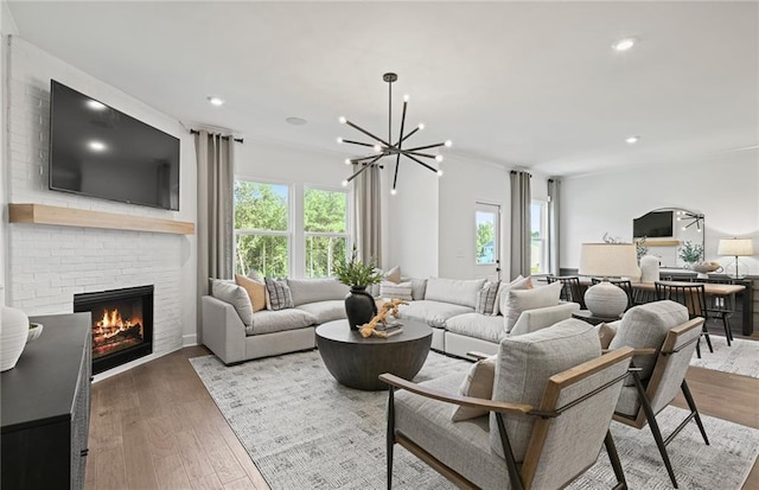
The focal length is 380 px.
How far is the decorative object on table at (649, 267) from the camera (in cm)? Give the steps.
Endpoints: (649, 254), (649, 283)
Real span ~ 38.3 cm
Span in pixels = 283 - 254 = 29 px
Distance = focal length * real span / span in pixels = 380 * 38.3 / 29 = 501.9 cm
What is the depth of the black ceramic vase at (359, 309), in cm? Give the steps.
Endpoints: (356, 287), (356, 330)
Real span ~ 39.5 cm
Span in pixels = 330 - 287 = 43 px
Distance = focal length * real span / span in pixels = 380 * 39.5 / 43 = 349.1 cm
